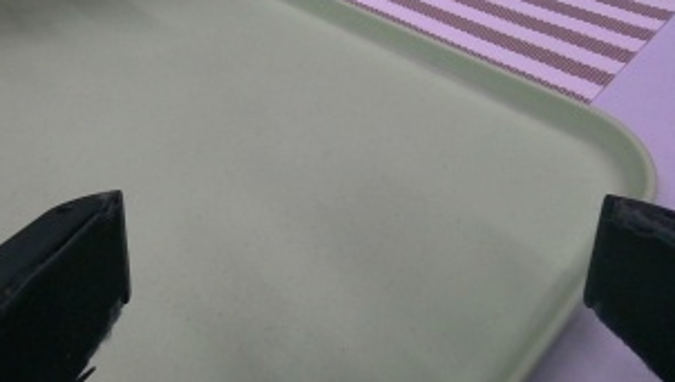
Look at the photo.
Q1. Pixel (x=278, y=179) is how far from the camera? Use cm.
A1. I'd say 18.3 cm.

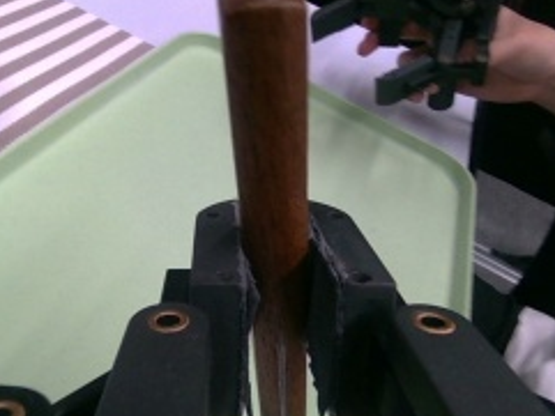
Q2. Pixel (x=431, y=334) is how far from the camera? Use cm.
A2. I'd say 7.1 cm.

